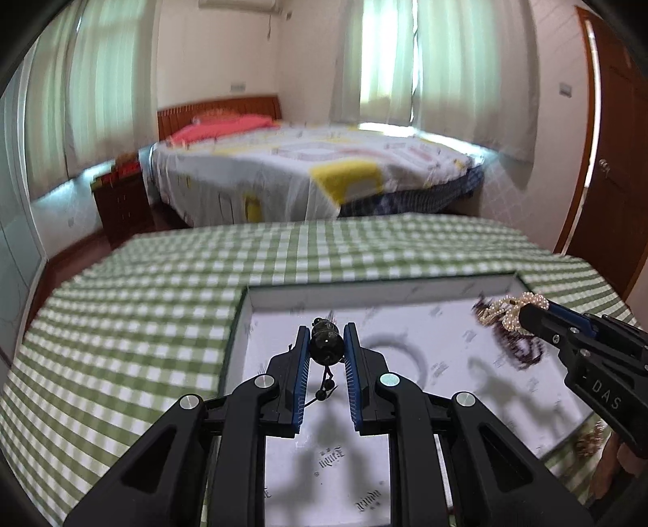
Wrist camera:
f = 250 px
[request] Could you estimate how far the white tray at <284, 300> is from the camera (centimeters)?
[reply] Somewhere near 24.6 cm.
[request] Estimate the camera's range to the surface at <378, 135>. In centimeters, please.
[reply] Approximately 127.6 cm.
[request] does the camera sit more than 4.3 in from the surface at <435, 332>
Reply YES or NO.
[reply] YES
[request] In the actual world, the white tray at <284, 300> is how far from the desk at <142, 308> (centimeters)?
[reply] Around 18.9 cm.
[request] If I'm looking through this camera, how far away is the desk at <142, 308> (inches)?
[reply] Roughly 9.7 in from the viewpoint.
